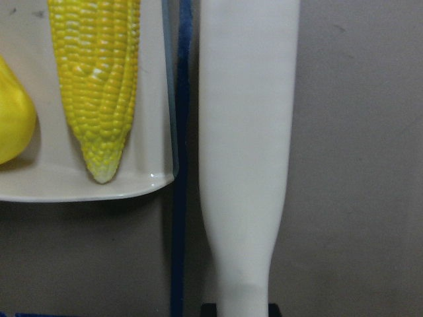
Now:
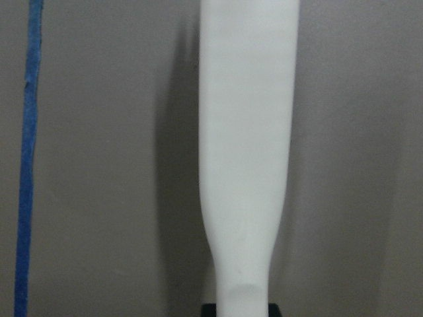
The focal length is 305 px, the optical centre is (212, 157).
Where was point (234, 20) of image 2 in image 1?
moved
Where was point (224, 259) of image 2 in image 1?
moved
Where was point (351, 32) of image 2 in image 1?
out of view
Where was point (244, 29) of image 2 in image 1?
moved
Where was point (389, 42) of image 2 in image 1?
out of view
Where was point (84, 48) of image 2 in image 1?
hidden
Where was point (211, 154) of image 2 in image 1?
moved
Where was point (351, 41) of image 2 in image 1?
out of view
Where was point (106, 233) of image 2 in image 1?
hidden
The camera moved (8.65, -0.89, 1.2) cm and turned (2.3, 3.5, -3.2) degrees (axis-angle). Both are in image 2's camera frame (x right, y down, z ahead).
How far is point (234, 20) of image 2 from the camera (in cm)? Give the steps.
Match in image 1: it moved, so can't triangulate
Estimated depth ≈ 8.7 cm
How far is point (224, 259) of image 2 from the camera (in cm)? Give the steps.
Match in image 1: it moved, so can't triangulate
Estimated depth ≈ 9.8 cm
